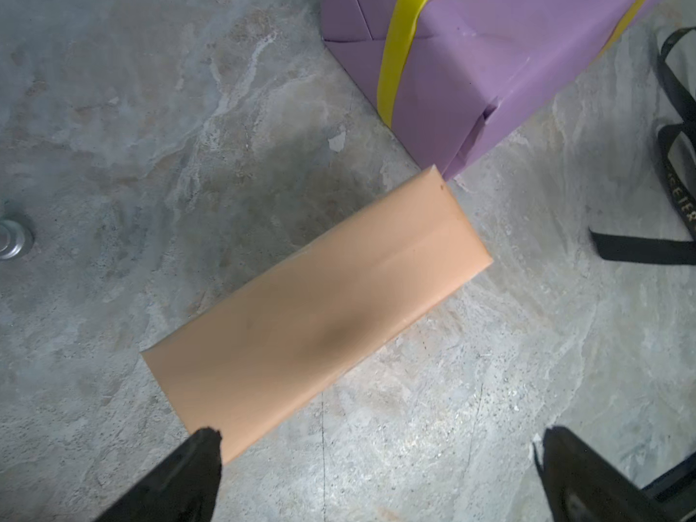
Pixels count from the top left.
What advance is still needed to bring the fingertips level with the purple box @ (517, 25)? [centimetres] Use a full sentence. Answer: To be level with the purple box @ (517, 25), the gripper must still advance 15.7 centimetres.
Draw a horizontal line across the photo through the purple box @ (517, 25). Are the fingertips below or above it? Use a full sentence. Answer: In the photo, the fingertips are below the purple box @ (517, 25).
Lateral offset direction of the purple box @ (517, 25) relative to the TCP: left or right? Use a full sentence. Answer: The side of the gripper that the purple box @ (517, 25) is on is the right.
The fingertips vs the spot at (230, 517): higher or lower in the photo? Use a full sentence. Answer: In the photo, the fingertips appear higher than the spot at (230, 517).
